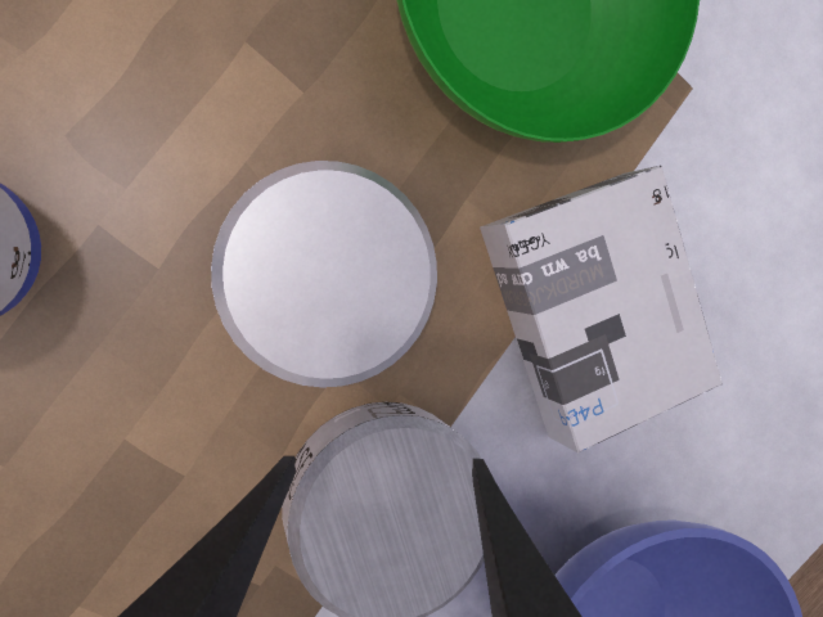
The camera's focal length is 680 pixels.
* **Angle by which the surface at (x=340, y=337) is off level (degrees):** 0
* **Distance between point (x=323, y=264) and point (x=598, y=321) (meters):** 0.12
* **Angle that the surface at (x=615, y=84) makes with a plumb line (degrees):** 42
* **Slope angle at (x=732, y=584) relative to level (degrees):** 59
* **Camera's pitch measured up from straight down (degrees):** 16
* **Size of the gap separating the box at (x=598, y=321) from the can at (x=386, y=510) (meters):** 0.04
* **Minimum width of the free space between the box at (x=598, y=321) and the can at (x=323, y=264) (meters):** 0.03
